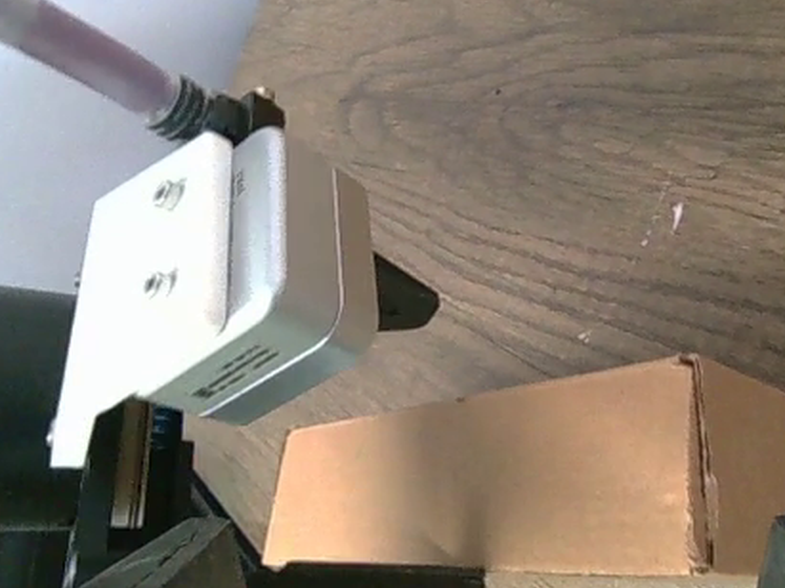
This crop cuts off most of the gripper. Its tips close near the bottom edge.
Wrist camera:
**Question:** Hey, is the box at (656, 466) within 18 cm of your fingertips right now?
A: No
B: Yes
**Answer:** B

